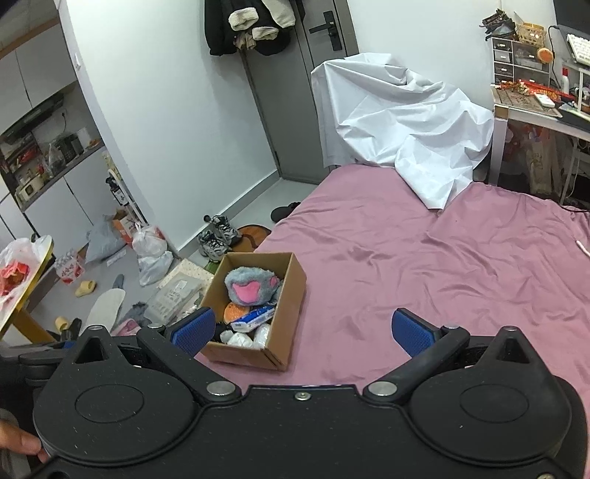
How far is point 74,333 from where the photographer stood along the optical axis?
45.88 inches

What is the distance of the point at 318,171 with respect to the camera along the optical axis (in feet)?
5.526

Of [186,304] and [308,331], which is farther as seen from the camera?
[186,304]

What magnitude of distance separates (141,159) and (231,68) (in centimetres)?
75.4

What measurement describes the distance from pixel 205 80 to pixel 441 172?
4.250ft

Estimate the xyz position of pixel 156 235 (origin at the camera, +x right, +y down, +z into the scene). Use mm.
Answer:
(-805, -42, 1374)

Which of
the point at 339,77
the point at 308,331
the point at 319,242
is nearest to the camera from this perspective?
the point at 308,331

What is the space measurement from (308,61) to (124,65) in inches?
36.23

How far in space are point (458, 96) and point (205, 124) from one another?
1.265 m

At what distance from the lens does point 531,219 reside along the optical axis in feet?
1.568

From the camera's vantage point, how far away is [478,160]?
69.0 centimetres

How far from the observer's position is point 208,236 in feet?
4.508

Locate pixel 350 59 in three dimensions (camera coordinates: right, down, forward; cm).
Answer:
(18.1, -69.4, 85.9)

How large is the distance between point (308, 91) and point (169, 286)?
49.14 inches

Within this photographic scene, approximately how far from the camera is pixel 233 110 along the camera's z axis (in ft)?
4.856

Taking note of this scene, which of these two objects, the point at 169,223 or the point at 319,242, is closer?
the point at 319,242

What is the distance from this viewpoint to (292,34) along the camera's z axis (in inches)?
43.49

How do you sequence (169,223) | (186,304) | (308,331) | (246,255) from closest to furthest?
(308,331)
(246,255)
(186,304)
(169,223)

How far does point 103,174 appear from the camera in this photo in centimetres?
185.5

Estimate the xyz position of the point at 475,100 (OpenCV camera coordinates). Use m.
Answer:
(0.689, -0.566, 0.826)

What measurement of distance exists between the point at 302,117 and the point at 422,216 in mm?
1126

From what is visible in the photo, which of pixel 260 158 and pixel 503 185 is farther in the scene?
pixel 260 158

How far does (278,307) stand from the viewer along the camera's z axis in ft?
1.344
